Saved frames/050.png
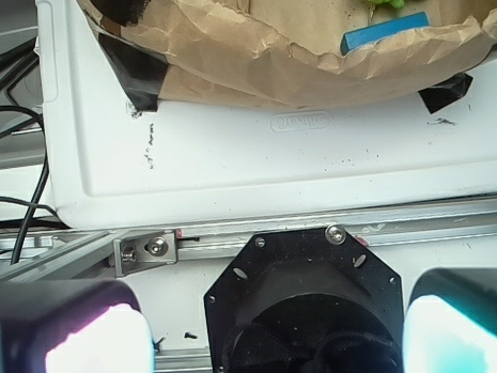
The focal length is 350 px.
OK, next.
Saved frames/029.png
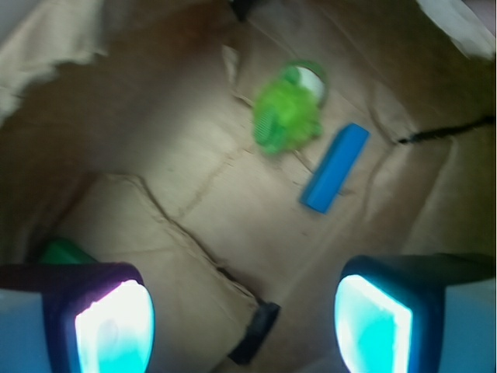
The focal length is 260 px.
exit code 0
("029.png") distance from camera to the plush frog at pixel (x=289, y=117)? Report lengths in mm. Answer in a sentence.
It's roughly 166 mm from the lens.
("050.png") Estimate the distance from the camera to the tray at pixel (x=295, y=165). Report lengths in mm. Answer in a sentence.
It's roughly 274 mm from the lens.
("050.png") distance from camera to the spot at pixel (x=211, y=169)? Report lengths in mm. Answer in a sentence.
Its depth is about 278 mm.
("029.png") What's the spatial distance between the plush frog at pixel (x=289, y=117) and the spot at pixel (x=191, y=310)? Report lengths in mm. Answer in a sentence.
It comes to 161 mm.
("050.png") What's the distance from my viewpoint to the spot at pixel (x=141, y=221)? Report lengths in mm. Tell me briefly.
Somewhere near 280 mm.
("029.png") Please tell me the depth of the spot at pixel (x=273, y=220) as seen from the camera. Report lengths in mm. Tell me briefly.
Maybe 202 mm.
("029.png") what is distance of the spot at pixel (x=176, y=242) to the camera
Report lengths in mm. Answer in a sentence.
That's 203 mm.
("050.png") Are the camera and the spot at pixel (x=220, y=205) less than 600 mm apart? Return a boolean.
True
